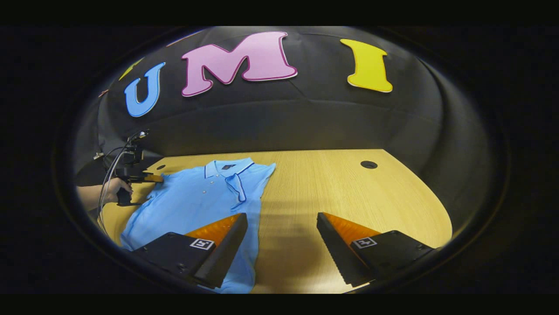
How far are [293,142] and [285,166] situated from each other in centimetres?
13.3

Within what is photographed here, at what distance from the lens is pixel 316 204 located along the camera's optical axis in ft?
0.821

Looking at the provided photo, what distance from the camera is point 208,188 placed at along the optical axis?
328 millimetres

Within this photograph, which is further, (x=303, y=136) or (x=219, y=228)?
(x=303, y=136)

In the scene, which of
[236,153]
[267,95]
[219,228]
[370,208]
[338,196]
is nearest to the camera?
[219,228]

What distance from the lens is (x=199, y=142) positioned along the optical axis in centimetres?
51.1

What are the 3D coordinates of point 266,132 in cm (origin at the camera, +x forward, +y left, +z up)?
(46.4, 4.8, 14.7)

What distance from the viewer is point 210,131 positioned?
461 millimetres

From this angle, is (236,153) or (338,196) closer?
(338,196)

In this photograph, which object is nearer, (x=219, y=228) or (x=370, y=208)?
(x=219, y=228)

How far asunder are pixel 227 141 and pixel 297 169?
321 mm

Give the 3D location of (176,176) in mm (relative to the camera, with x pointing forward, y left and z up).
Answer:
(392, 405, -38)

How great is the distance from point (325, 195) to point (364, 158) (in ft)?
0.895

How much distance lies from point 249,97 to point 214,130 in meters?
0.213

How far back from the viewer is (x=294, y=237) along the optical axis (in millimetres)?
187

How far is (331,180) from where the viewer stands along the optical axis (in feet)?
1.047

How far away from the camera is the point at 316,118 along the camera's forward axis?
40.5cm

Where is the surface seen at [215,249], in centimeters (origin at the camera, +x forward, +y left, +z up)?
(6.7, 4.6, -6.6)

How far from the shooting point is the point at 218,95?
33.4cm

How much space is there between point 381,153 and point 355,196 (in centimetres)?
34.3

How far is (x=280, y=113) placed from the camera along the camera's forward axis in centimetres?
40.2

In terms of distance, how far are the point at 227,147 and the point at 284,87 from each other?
1.198ft

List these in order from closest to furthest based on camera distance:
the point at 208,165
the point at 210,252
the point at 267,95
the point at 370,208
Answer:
1. the point at 210,252
2. the point at 370,208
3. the point at 267,95
4. the point at 208,165
